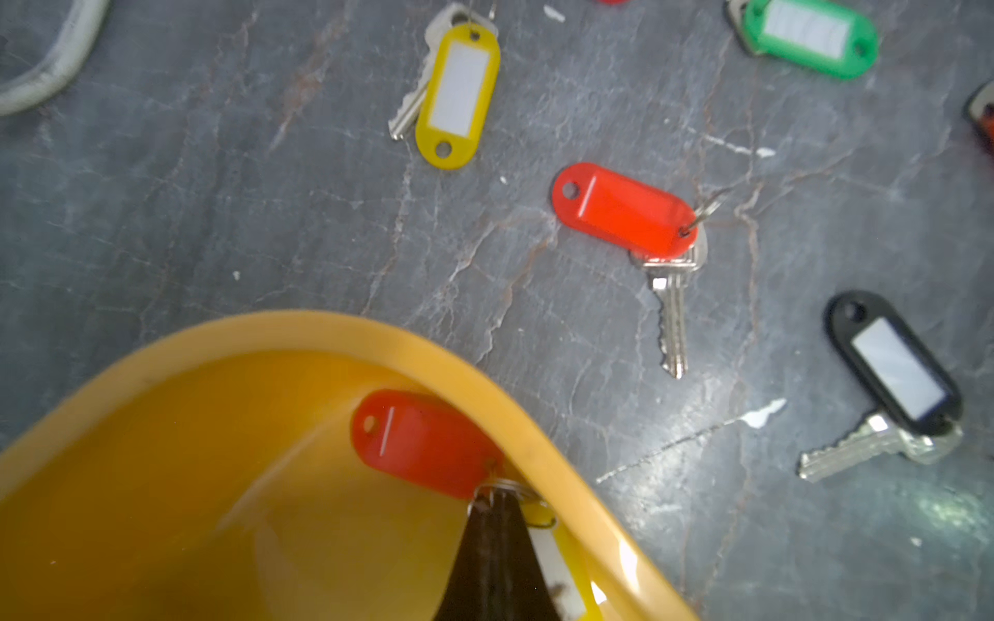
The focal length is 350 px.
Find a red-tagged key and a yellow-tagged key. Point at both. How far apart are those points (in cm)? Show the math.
Red-tagged key: pixel (629, 214), depth ≈ 11.7 cm
Yellow-tagged key: pixel (461, 87), depth ≈ 12.2 cm
Difference across the image ≈ 7.2 cm
Depth difference = 12.2 - 11.7 = 0.5 cm
Straight-line distance = √(difference across the image² + depth difference²) = √(7.2² + 0.5²) = 7.2 cm
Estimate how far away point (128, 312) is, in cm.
11.9
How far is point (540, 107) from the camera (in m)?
0.125
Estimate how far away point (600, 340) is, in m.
0.117
